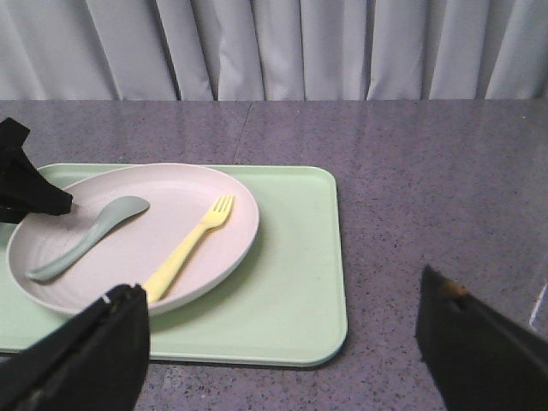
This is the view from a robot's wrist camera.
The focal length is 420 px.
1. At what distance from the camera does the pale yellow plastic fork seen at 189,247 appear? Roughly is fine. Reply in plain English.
The picture puts the pale yellow plastic fork seen at 189,247 at a depth of 41 centimeters.
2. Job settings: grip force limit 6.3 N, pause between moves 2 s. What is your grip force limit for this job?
My grip force limit is 6.3 N.
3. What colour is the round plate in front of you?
Pale pink
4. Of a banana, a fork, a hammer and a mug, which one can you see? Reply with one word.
Fork
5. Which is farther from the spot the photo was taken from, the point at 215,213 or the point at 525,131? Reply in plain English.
Ranking the point at 215,213 and the point at 525,131 by depth, the farther comes out as the point at 525,131.
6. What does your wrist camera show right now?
Two pieces of cutlery lie on a round plate that sits on a flat rectangular board on a dark speckled surface, with black gripper parts at the edges of the view.
